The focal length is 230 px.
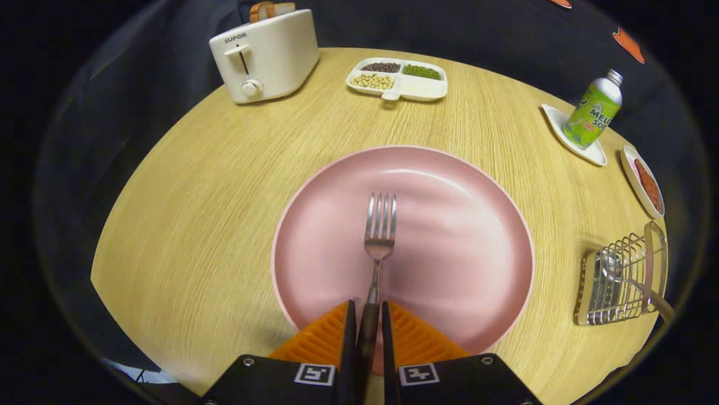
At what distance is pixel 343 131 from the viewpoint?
268mm

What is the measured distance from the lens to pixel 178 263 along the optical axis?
183mm

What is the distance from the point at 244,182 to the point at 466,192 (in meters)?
0.230

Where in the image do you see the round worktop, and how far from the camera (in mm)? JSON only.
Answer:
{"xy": [209, 180], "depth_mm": 242}

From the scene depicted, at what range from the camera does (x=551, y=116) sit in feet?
0.920

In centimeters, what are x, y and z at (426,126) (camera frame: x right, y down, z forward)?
(8.4, -11.2, 27.1)

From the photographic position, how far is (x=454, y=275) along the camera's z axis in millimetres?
166

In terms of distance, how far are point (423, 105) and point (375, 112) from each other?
0.241 ft

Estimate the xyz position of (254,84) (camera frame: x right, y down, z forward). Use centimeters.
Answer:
(-15.6, -20.0, 27.3)

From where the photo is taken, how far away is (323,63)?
0.402 m

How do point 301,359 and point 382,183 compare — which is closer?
point 301,359

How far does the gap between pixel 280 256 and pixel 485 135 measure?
28.7 cm

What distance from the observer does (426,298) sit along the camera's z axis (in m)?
0.159

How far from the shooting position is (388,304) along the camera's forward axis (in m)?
0.134

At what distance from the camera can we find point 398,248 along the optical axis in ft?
0.597

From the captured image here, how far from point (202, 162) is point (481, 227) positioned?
343 millimetres

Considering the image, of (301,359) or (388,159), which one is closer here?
(301,359)

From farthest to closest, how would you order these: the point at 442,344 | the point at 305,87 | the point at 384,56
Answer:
1. the point at 384,56
2. the point at 305,87
3. the point at 442,344
